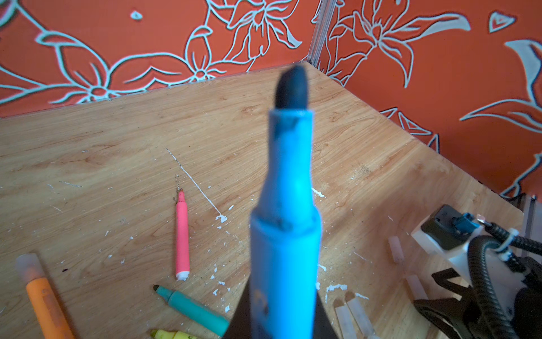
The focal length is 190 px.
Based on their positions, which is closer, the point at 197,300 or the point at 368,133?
the point at 197,300

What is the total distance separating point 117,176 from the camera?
0.307m

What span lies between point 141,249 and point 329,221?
0.278 metres

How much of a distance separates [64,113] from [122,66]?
14.2 centimetres

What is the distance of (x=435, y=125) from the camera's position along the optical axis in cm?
55.7

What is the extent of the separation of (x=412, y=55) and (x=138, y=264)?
753 mm

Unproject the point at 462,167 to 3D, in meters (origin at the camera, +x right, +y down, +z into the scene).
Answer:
(0.531, 0.013, 0.540)

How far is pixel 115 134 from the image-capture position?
35.8 centimetres

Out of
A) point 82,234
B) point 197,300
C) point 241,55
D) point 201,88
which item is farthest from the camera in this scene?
point 241,55

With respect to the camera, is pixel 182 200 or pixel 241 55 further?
pixel 241 55

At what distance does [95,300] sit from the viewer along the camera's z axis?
0.212 m

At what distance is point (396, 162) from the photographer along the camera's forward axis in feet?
1.476

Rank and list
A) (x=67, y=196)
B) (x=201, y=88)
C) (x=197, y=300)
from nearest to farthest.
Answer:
(x=197, y=300)
(x=67, y=196)
(x=201, y=88)

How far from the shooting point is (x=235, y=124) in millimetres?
435

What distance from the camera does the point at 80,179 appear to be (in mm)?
294

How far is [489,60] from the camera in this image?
43.6cm

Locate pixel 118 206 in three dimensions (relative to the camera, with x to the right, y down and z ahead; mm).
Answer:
(-230, 60, 278)

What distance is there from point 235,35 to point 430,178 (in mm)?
604

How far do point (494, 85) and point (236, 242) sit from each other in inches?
25.74

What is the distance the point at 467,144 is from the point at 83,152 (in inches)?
34.33

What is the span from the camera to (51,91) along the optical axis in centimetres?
37.7

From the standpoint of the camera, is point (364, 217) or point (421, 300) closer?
point (421, 300)

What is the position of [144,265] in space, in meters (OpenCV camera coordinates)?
(-0.166, 0.121, 0.239)
